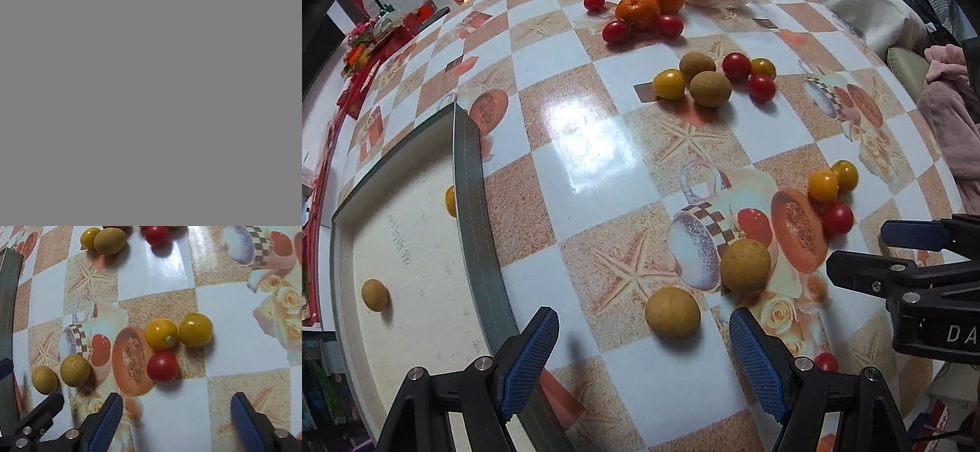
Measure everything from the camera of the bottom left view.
- check: width of the red cherry tomato at [162, 366] < 0.9 centimetres? Answer yes or no.
- No
- What depth would a depth sensor at the camera report for the red cherry tomato at [162, 366] (cm)? Roughly is fine. Spell it out.
- Twelve centimetres
